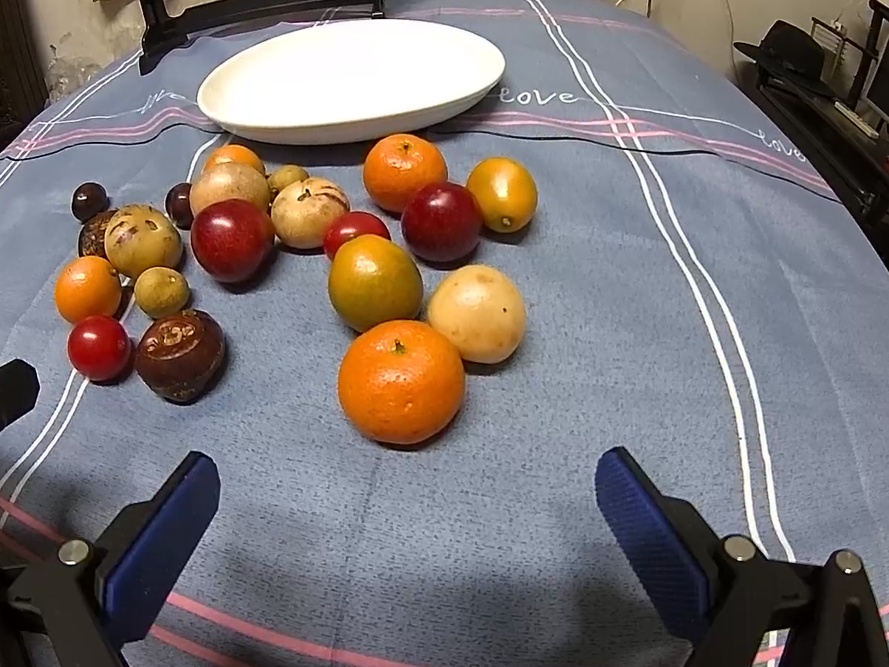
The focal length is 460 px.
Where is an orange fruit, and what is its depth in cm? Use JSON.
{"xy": [400, 380], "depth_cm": 14.3}
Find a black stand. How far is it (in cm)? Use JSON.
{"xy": [166, 33], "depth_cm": 51.0}
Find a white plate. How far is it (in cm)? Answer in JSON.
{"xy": [359, 80], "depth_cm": 35.9}
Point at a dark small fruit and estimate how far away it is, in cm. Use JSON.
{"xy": [183, 350], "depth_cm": 16.7}
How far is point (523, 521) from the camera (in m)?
0.137
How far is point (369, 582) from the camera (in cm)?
12.5
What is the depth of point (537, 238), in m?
0.229
